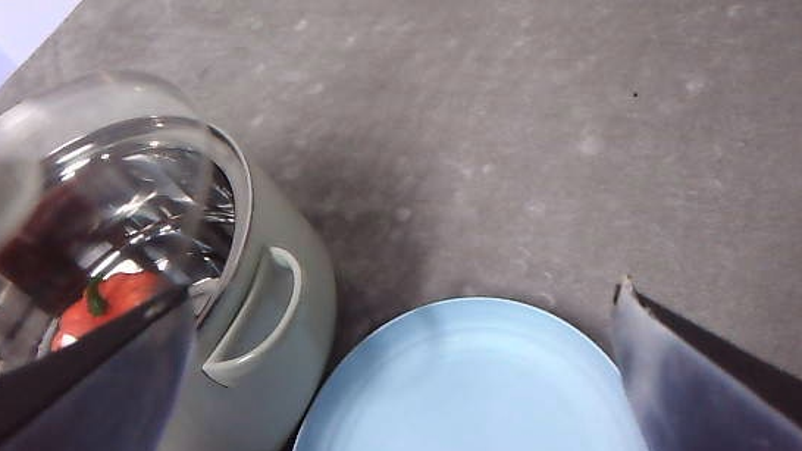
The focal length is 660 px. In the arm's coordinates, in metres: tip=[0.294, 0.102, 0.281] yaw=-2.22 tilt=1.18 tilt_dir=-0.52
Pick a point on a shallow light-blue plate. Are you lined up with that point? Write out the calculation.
Shallow light-blue plate: pixel (510, 398)
Going straight down, the gripper lands: below the picture
Gap right in the picture: about -0.011 m
Gap up in the picture: about 0.106 m
Picture right, in the arm's axes = (cos(yaw), sin(yaw)) = (cos(-2.22), sin(-2.22)) = (-0.605, -0.797)
Picture up, in the arm's axes = (-sin(yaw), cos(yaw)) = (0.797, -0.605)
Move = gap right * picture right + gap up * picture up = -0.011 * (-0.605, -0.797) + 0.106 * (0.797, -0.605) = (0.091, -0.055) m
Target = tip + move = (0.294, 0.102) + (0.091, -0.055) = (0.385, 0.047) m
Distance to move = sqrt(0.091^2 + (-0.055)^2) = 0.106 m
Lined up (within 0.02 m)? 0.106 >= 0.02, so no
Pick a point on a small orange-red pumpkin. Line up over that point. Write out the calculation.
Small orange-red pumpkin: pixel (110, 303)
Going straight down, the gripper lands: below the picture
Gap right in the picture: about -0.243 m
Gap up in the picture: about 0.160 m
Picture right, in the arm's axes = (cos(yaw), sin(yaw)) = (cos(-2.22), sin(-2.22)) = (-0.605, -0.797)
Picture up, in the arm's axes = (-sin(yaw), cos(yaw)) = (0.797, -0.605)
Move = gap right * picture right + gap up * picture up = -0.243 * (-0.605, -0.797) + 0.160 * (0.797, -0.605) = (0.275, 0.097) m
Target = tip + move = (0.294, 0.102) + (0.275, 0.097) = (0.569, 0.199) m
Distance to move = sqrt(0.275^2 + 0.097^2) = 0.292 m
Lined up to begin with (within 0.02 m)? 0.292 >= 0.02, so no
